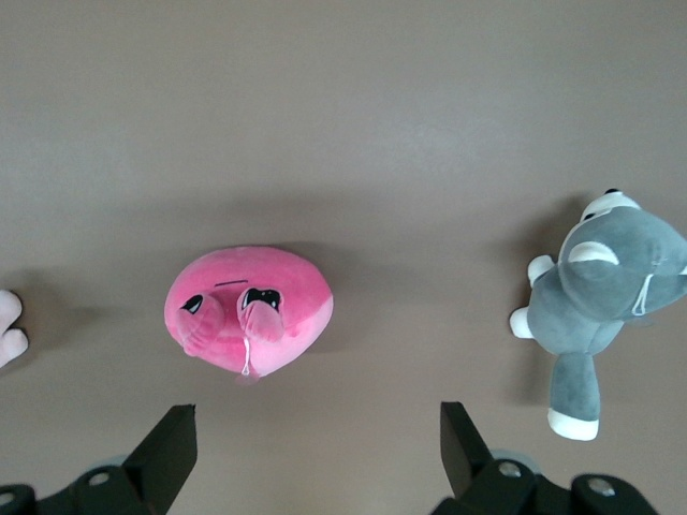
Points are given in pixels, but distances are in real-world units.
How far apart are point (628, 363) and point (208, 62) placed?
67.1 centimetres

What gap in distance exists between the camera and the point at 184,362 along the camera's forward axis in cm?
58.5

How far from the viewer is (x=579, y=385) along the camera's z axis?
18.03 inches

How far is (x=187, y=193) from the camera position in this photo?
1.749ft

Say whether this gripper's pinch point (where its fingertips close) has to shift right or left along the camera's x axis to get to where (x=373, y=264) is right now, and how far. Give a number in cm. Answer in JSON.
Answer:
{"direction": "right", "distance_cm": 4.6}

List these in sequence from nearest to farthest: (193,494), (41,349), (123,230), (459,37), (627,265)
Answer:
(627,265) < (459,37) < (123,230) < (41,349) < (193,494)

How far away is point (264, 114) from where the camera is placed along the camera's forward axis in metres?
0.508

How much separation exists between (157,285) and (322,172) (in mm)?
273

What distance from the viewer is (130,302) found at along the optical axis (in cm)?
56.8

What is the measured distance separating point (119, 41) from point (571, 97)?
54.7 centimetres

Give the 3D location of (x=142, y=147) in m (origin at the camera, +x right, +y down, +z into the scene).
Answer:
(-0.258, -0.142, 0.523)

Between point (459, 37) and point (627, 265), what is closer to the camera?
point (627, 265)

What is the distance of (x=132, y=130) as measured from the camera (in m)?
0.519

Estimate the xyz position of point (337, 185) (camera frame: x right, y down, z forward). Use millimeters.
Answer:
(-11, -93, 524)

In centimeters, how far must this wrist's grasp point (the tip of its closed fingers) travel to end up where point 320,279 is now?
32.3

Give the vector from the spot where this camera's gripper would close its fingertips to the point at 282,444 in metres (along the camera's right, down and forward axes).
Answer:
(-0.082, 0.213, 0.444)

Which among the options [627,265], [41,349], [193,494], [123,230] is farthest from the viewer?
[193,494]

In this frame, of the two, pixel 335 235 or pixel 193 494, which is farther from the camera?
pixel 193 494

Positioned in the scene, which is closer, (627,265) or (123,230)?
(627,265)

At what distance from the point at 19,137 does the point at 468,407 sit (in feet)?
2.282

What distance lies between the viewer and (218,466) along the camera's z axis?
620 millimetres

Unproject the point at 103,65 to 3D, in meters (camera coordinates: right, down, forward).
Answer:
(-0.297, -0.237, 0.504)

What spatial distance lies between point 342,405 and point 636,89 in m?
0.546

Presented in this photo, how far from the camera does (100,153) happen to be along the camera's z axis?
1.727 feet

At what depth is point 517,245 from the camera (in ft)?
1.743

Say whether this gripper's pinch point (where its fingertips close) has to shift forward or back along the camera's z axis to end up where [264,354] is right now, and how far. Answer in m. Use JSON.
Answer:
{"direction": "forward", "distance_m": 0.265}

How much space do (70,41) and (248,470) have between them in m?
0.624
